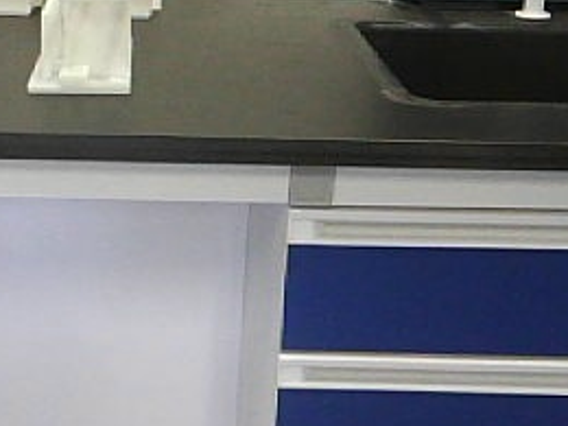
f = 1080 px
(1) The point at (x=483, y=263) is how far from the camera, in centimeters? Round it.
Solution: It's roughly 100 cm from the lens.
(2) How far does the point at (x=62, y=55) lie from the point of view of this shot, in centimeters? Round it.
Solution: 104 cm, roughly.
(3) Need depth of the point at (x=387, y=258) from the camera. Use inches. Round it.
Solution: Somewhere near 39 in.
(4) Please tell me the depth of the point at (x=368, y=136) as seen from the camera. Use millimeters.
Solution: Approximately 946 mm.
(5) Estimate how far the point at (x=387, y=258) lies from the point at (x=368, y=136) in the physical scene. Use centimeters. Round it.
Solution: They're about 12 cm apart.
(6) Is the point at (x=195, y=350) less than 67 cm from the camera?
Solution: No
